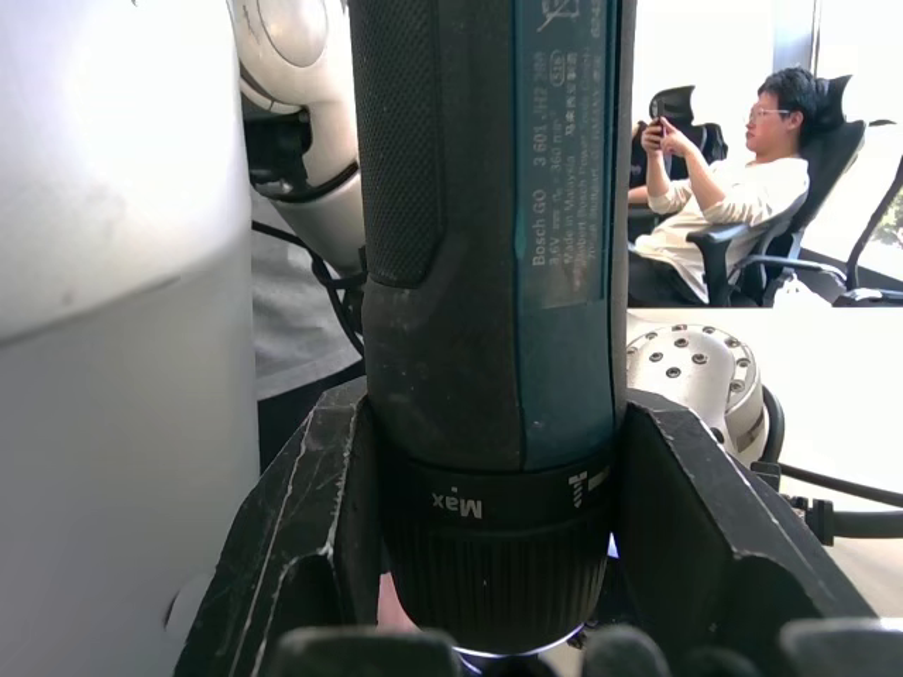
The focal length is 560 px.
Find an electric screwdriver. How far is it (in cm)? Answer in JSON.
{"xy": [494, 102], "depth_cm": 6.0}
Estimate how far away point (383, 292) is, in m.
0.07
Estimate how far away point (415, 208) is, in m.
0.07
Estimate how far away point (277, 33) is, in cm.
19.6
